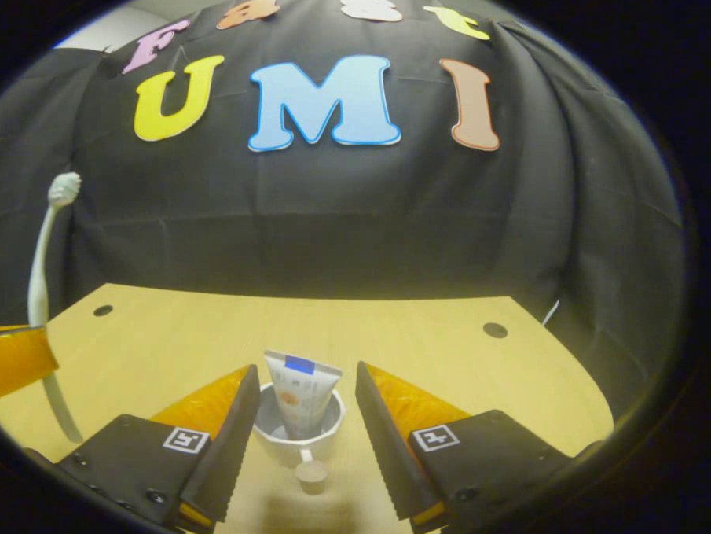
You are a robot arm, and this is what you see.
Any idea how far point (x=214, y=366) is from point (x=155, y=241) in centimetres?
50.3 centimetres
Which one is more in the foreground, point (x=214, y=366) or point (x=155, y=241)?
The nearer one is point (x=214, y=366).
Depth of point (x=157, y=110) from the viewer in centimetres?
I'd say 41.9 centimetres.
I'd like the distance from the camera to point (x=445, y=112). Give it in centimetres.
Roughly 48.6 centimetres.
